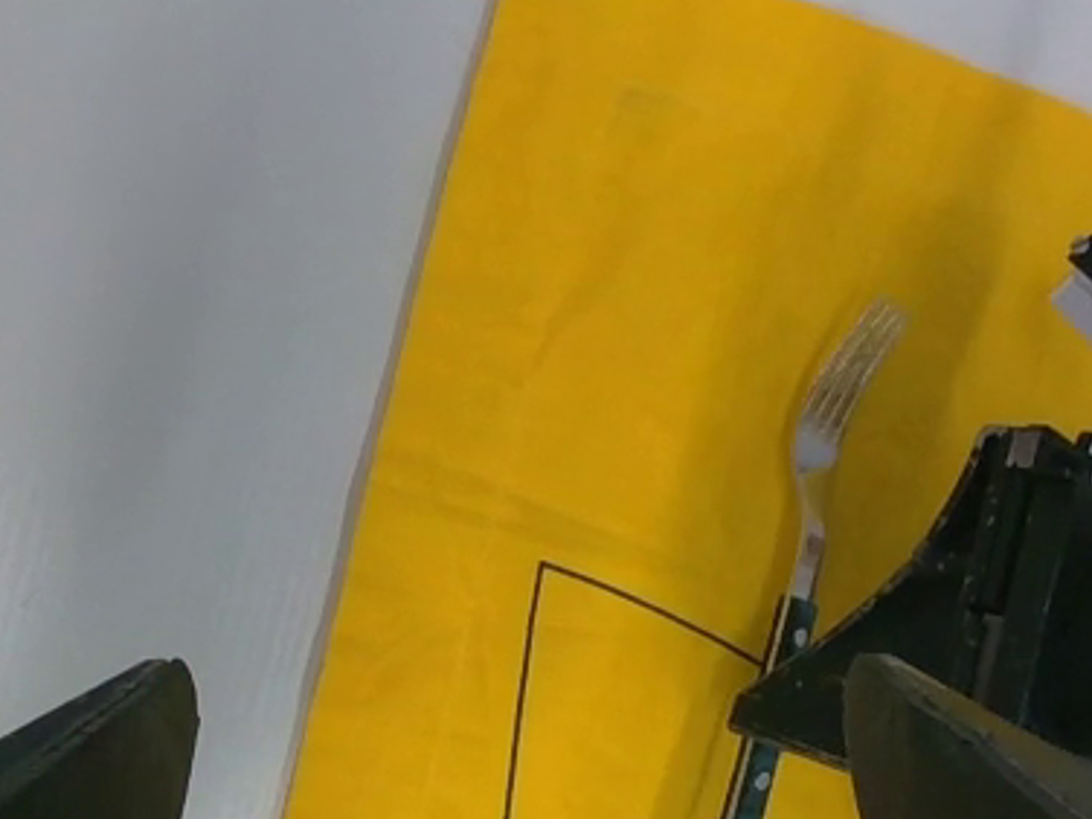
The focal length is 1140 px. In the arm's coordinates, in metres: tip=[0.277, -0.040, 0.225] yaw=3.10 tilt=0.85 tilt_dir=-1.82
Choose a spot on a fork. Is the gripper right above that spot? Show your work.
Fork: pixel (808, 538)
Going straight down, the gripper lands at: (372, 573)
Gap right in the picture ~ 0.146 m
Gap up in the picture ~ 0.008 m
Picture right, in the arm's axes = (cos(yaw), sin(yaw)) = (cos(3.10), sin(3.10)) = (-0.999, 0.042)
Picture up, in the arm's axes = (-sin(yaw), cos(yaw)) = (-0.042, -0.999)
Move = gap right * picture right + gap up * picture up = 0.146 * (-0.999, 0.042) + 0.008 * (-0.042, -0.999) = (-0.146, -0.002) m
Target = tip + move = (0.277, -0.040) + (-0.146, -0.002) = (0.131, -0.042) m
Length of the move = sqrt((-0.146)**2 + (-0.002)**2) = 0.146 m
Lined up (within 0.02 m)? 0.146 >= 0.02, so no
